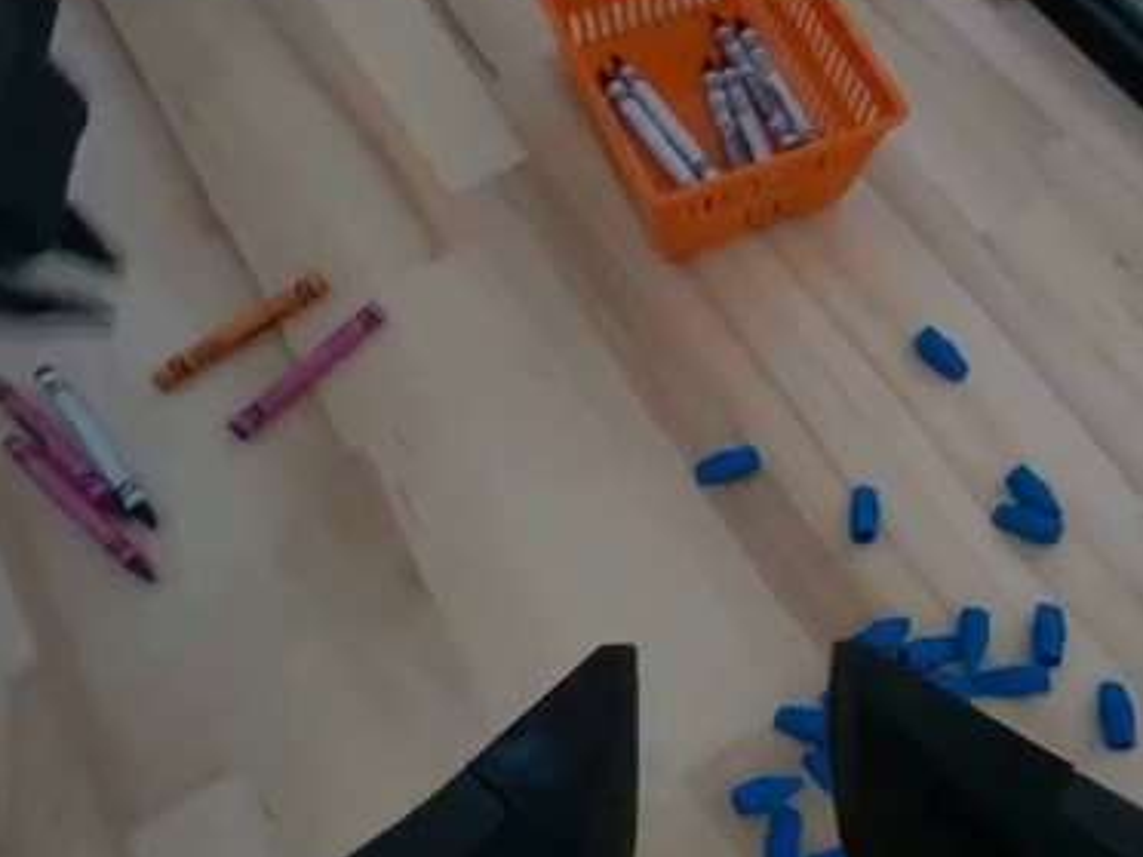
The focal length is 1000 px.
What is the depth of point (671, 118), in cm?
44.7
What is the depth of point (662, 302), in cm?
42.5
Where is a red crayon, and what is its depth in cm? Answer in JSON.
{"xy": [364, 324], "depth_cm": 42.0}
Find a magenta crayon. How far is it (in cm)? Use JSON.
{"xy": [35, 419], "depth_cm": 40.9}
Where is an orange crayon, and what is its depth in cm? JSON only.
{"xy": [219, 342], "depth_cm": 41.8}
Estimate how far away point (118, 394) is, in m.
0.416
